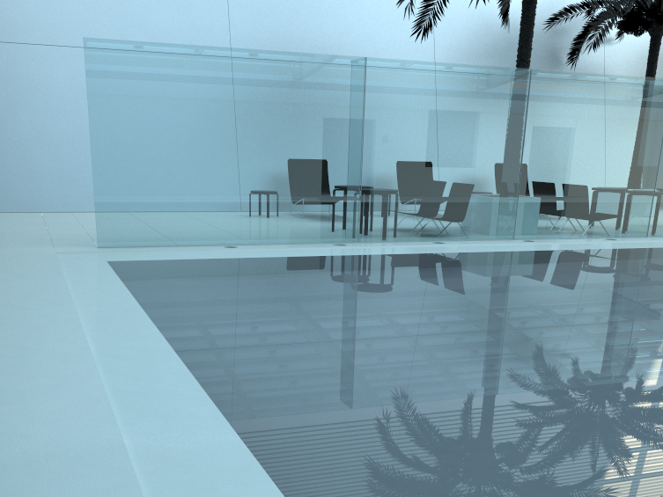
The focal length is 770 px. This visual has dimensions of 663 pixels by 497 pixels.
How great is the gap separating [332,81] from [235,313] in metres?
5.73

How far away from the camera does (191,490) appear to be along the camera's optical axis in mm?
3162

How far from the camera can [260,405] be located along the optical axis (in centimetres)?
440

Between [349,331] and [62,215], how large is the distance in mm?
10692

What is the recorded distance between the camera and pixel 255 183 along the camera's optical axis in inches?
455

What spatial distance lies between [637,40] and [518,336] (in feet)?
59.3

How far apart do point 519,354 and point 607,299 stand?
284 centimetres

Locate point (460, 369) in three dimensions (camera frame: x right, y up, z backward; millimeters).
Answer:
(902, -829, -5305)

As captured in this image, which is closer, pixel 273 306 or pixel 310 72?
pixel 273 306

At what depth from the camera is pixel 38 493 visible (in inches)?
119

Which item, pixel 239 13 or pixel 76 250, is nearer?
pixel 76 250

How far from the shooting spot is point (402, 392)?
4717mm

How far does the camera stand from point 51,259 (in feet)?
31.7

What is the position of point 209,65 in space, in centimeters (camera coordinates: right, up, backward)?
(-166, 242, -1114)

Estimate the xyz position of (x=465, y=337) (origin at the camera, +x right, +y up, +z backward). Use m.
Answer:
(1.09, -0.72, -6.27)

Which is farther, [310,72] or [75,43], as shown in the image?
[75,43]

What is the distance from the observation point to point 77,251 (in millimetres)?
10458

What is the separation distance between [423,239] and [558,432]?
28.5 ft

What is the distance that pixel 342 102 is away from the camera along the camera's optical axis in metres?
11.9

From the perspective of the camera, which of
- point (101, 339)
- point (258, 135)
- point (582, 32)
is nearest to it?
point (101, 339)

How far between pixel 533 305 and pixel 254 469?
491 centimetres

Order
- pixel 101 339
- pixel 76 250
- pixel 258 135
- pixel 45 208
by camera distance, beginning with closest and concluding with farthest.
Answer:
pixel 101 339, pixel 76 250, pixel 258 135, pixel 45 208

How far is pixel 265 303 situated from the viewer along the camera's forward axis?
743 centimetres
